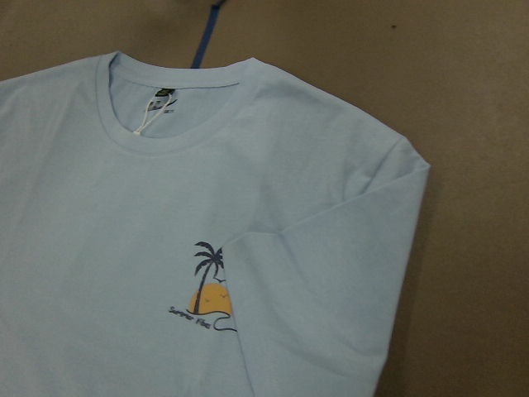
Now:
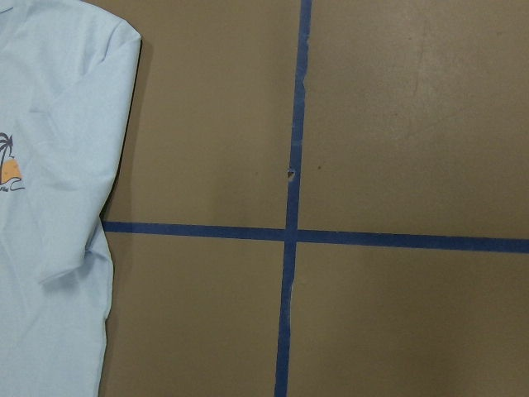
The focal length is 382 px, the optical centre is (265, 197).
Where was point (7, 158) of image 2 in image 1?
[211, 280]
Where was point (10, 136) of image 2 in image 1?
[217, 250]
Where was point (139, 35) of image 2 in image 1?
[428, 165]
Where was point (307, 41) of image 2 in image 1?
out of view
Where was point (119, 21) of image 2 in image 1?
[399, 139]
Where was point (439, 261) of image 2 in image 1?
out of view
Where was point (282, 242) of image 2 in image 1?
out of view
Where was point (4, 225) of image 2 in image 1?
[200, 376]
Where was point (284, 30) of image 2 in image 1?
out of view
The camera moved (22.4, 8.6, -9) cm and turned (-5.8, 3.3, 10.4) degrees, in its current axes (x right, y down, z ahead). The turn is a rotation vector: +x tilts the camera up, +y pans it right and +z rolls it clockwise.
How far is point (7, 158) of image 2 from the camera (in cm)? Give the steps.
In image 1: (211, 280)
Lens distortion: small
With the camera's turn undone = (211, 280) rotated by (5.8, -3.3, -10.4) degrees = (202, 251)
Shift in x = 202 - 7 = 195 px
Pixels from centre = 202 - 265 = -63 px
Depth = (focal length * move right - pixels from centre * move ahead) / shift = (382 * 22.4 - (-63) * (-9)) / 195 = (8556.8 - 567) / 195 = 7989.8 / 195 = 41.0 cm
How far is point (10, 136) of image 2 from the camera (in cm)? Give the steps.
In image 1: (217, 250)
Lens distortion: small
With the camera's turn undone = (217, 250) rotated by (5.8, -3.3, -10.4) degrees = (202, 221)
Shift in x = 202 - 10 = 192 px
Pixels from centre = 202 - 265 = -63 px
Depth = (focal length * move right - pixels from centre * move ahead) / shift = (382 * 22.4 - (-63) * (-9)) / 192 = (8556.8 - 567) / 192 = 7989.8 / 192 = 41.6 cm
